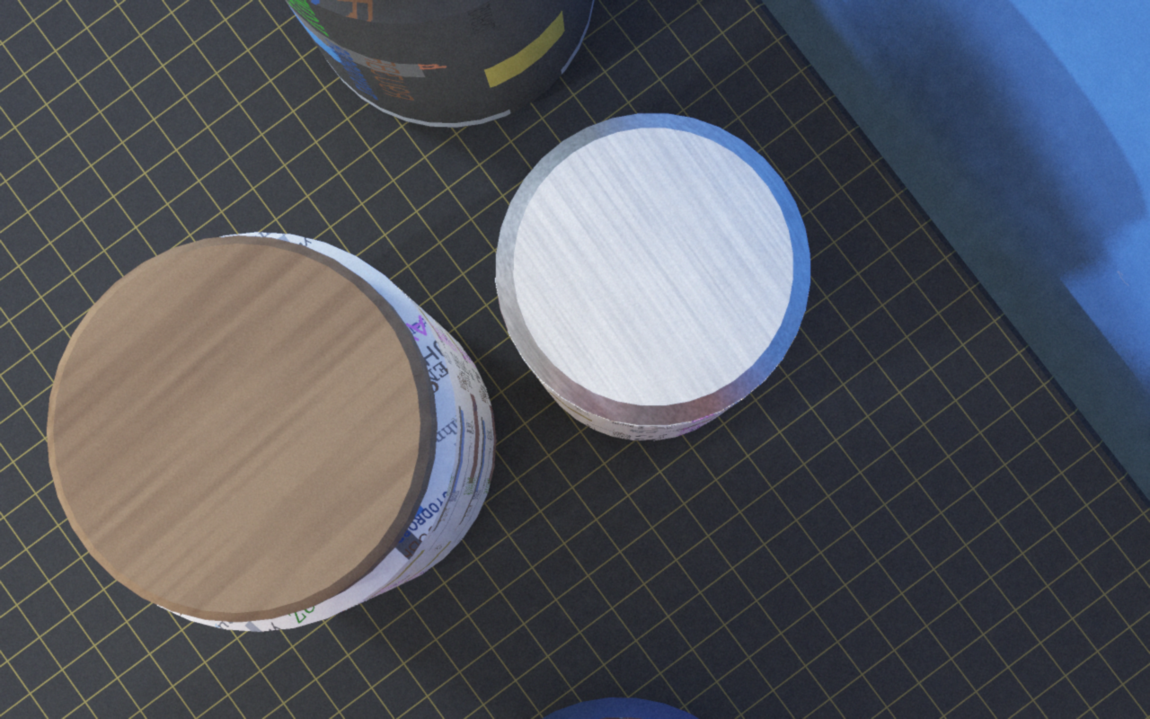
Q: Please tell me the depth of the can seen at 652,273 as seen from the camera. No need to be exact.
A: Estimated at 34 cm.
Q: How distant is the jar seen at 266,432 from the can seen at 652,273? No need to be exact.
A: ~8 cm
Q: Depth estimate for the jar seen at 266,432, please. No need to be exact.
A: Depth: 33 cm.
Q: please estimate depth for the point at 689,125
No need to be exact.
A: Approximately 35 cm.
